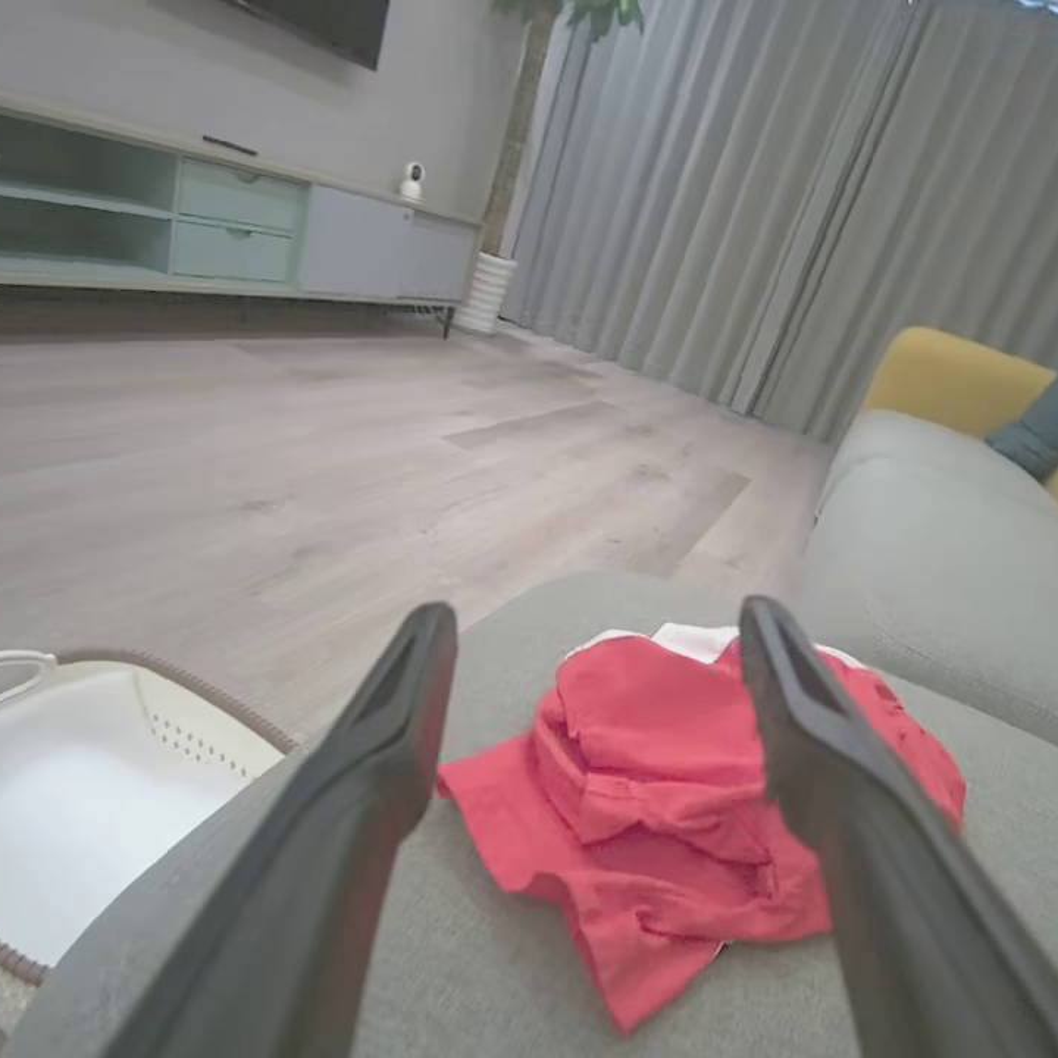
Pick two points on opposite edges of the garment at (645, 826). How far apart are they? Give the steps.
Actual span: about 14.5 cm
Opposite edges: (562, 664), (713, 957)
Span in pixels = sqrt((713 - 562)^2 + (957 - 664)^2) = 330 px
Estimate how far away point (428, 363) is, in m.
2.632
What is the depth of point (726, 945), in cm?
26.7
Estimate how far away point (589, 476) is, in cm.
200.4
